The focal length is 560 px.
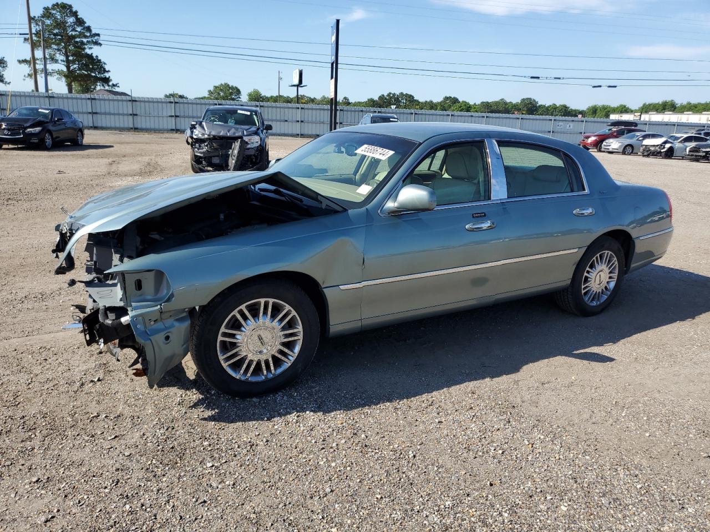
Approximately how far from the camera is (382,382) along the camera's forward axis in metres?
3.91

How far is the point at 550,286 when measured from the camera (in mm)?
4938

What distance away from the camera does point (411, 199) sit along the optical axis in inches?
149

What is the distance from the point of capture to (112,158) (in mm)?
17828

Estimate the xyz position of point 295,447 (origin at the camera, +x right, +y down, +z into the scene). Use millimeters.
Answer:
(-331, 1019, 3137)

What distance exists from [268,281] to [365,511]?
4.94 ft

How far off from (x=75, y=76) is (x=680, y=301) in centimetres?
6065

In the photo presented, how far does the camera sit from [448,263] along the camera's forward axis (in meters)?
4.15

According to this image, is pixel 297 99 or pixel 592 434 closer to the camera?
pixel 592 434

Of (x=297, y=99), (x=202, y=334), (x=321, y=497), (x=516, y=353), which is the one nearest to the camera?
(x=321, y=497)

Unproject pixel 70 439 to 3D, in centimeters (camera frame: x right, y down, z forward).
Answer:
(-158, 97, 311)

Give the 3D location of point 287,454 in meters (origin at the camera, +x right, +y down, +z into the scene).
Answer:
(-0.37, 1.03, 3.07)

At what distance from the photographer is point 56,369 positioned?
12.7ft

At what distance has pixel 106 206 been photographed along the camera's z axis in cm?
385

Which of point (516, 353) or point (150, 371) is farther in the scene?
point (516, 353)

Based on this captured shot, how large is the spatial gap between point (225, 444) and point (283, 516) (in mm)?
683

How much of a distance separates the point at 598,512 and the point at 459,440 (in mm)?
810

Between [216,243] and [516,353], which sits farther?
[516,353]

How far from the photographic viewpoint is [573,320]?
5.27 metres

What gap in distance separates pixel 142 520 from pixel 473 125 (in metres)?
3.94

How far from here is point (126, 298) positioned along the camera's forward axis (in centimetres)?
322

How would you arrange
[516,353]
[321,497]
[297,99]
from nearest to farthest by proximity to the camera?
[321,497] → [516,353] → [297,99]

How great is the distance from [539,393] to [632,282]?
136 inches
